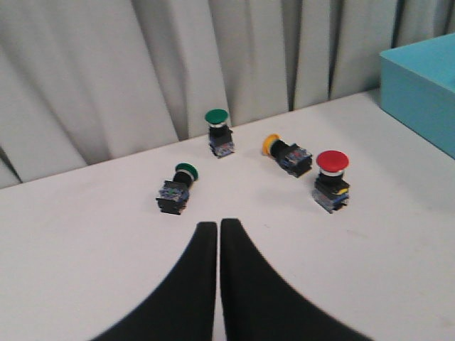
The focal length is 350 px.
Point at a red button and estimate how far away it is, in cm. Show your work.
Position in the image: (332, 161)
Edges: (316, 161), (348, 161)
Span in pixels = 348 - 316 = 32 px
Physical span ≈ 3.7 cm
Distance from the camera = focal length * physical span / span in pixels = 350 * 3.7 / 32 = 40.5 cm
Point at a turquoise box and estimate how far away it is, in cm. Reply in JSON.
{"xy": [405, 94], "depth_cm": 55.4}
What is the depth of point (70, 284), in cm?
42.5
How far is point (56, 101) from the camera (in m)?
0.56
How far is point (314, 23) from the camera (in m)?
0.57
